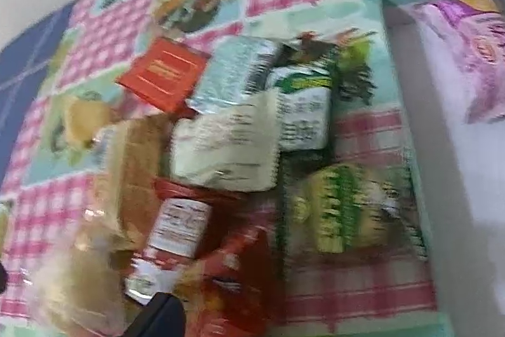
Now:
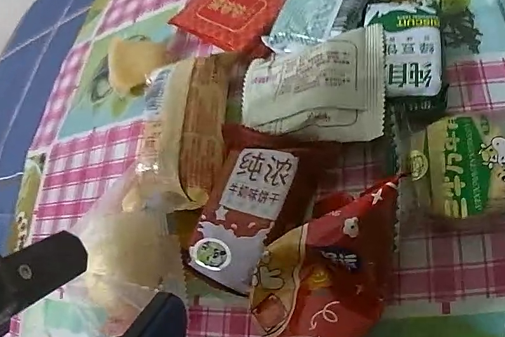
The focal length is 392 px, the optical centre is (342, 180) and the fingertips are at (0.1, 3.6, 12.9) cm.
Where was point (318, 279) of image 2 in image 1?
[213, 303]
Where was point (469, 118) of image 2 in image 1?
[346, 167]
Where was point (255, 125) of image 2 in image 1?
[178, 178]
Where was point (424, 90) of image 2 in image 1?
[311, 144]
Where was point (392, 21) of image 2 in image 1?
[289, 84]
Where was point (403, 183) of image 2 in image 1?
[292, 224]
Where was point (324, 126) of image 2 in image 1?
[228, 179]
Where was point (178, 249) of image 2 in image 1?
[118, 281]
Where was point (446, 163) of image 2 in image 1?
[323, 207]
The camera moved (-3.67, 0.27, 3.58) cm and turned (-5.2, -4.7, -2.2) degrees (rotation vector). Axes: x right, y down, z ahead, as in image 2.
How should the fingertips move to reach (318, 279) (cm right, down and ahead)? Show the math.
Same point in image 1: (213, 303)
Lens distortion: too large to triangulate
Estimated depth ≈ 13.1 cm
Right of the camera = (x − centre x) × depth ÷ focal length = (318 − 342) × 13.1 ÷ 392 = -0.8 cm
Down from the camera = (y − centre y) × depth ÷ focal length = (279 − 180) × 13.1 ÷ 392 = 3.3 cm
From the fingertips = (right, down, depth) − fingertips = (-0.8, 3.3, 13.1) − (0.1, 3.6, 12.9) = (-0.9, -0.3, 0.2) cm
Would the fingertips close on that exact spot? yes
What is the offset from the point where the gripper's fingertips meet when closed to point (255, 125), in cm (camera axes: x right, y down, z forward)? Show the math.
Same point in image 1: (178, 178)
Lens distortion: too large to triangulate
Estimated depth ≈ 19.7 cm
Right of the camera = (x − centre x) × depth ÷ focal length = (255 − 342) × 19.7 ÷ 392 = -4.4 cm
Down from the camera = (y − centre y) × depth ÷ focal length = (125 − 180) × 19.7 ÷ 392 = -2.8 cm
From the fingertips = (right, down, depth) − fingertips = (-4.4, -2.8, 19.7) − (0.1, 3.6, 12.9) = (-4.5, -6.4, 6.8) cm
Would the fingertips close on that exact spot? no
